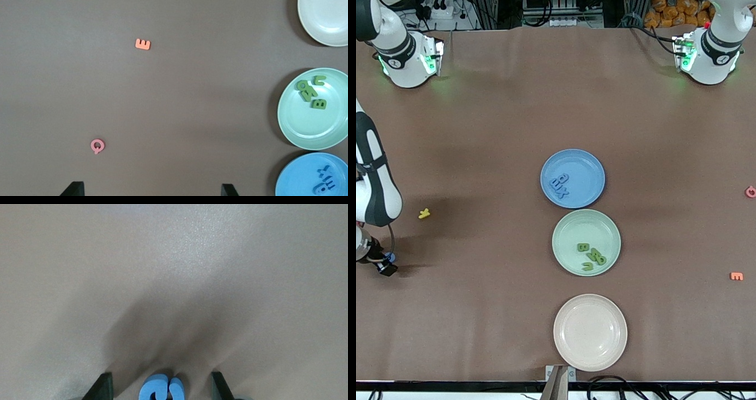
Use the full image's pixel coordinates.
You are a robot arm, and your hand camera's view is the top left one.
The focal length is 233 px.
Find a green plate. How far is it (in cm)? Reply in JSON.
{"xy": [327, 125], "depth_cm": 57.0}
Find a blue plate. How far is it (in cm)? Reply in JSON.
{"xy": [301, 192], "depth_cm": 59.7}
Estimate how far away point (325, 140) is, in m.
0.570
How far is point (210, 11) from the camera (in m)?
0.527
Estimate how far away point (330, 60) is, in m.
0.548
